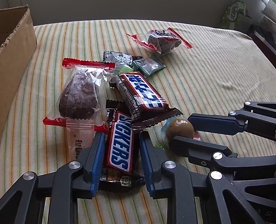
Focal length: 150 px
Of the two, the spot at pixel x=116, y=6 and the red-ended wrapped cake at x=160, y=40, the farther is the spot at pixel x=116, y=6.
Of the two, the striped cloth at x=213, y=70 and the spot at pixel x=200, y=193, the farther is the striped cloth at x=213, y=70.
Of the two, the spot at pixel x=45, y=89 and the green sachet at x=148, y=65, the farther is the green sachet at x=148, y=65.
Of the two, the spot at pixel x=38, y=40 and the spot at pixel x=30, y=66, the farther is the spot at pixel x=38, y=40.
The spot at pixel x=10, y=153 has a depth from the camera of 0.103 meters.
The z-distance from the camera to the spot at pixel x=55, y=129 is 0.127 meters.
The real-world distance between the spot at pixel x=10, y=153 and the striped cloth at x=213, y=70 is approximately 0.286 meters.
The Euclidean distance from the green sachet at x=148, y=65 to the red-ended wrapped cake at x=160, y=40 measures 0.039 meters.
